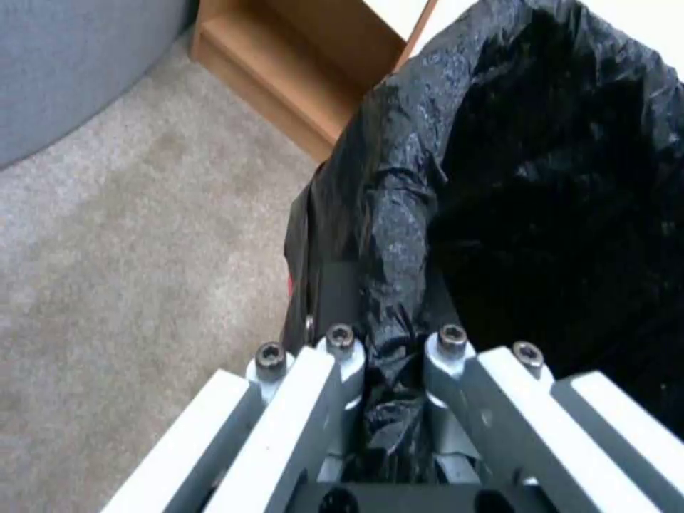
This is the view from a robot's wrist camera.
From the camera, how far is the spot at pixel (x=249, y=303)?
51.8 centimeters
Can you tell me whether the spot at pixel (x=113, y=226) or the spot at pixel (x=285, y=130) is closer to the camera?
the spot at pixel (x=113, y=226)
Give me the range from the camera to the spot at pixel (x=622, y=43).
15.7 centimeters
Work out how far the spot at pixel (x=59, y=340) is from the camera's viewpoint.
36.9 centimeters
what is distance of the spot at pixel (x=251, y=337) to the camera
49.4 centimeters
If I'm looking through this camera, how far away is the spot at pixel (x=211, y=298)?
48.9 centimeters
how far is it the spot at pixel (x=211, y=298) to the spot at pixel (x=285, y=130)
39.0 centimeters
